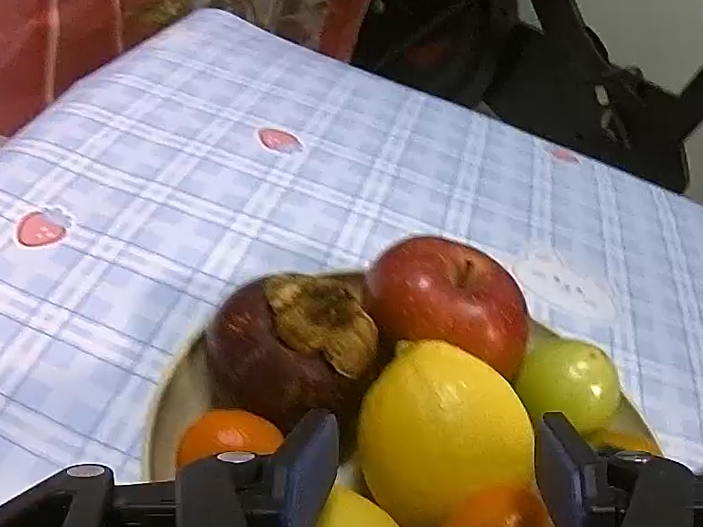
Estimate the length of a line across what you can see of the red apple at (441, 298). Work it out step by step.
Physical span ≈ 6.5 cm
Edges: (363, 275), (529, 324)
Span in pixels = √((529 - 363)² + (324 - 275)²) = 173 px
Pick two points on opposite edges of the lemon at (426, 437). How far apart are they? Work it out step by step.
Physical span ≈ 5.5 cm
Edges: (363, 476), (512, 386)
Span in pixels = √((512 - 363)² + (476 - 386)²) = 174 px
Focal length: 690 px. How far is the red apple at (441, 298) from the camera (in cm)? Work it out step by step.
Depth = focal length · physical span / span in pixels = 690 · 6.5 / 173 = 25.9 cm
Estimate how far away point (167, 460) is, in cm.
20.1
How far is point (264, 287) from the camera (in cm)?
22.0
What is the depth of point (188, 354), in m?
0.23
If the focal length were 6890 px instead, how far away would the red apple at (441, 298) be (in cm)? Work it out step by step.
Depth = focal length · physical span / span in pixels = 6890 · 6.5 / 173 = 258.9 cm
